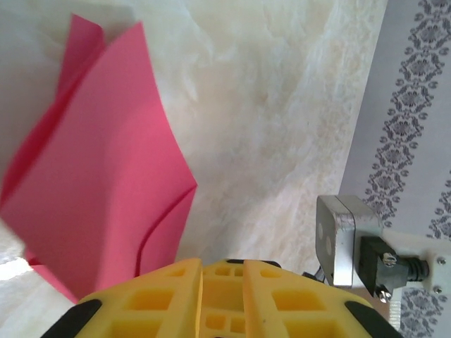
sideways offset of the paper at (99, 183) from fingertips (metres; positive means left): +0.06
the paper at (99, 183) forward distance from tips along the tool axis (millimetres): 39
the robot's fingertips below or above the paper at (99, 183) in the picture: below
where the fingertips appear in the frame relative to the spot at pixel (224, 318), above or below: above
